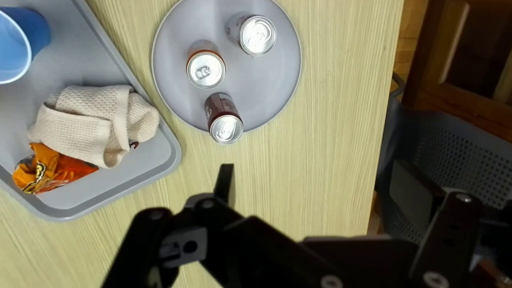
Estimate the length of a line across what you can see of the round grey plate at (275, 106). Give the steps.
Physical size ≈ 26.7 cm
Edges: (152, 72), (300, 72)
Size in the image = 300 − 152 = 148 px
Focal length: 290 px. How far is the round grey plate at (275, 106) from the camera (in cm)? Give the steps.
Distance from the camera = focal length × physical size ÷ size in the image = 290 × 26.7 ÷ 148 = 52.3 cm
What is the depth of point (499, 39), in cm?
110.4
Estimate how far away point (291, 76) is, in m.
0.56
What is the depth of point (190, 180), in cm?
62.1
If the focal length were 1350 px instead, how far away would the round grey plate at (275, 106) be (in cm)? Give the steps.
Distance from the camera = focal length × physical size ÷ size in the image = 1350 × 26.7 ÷ 148 = 243.5 cm
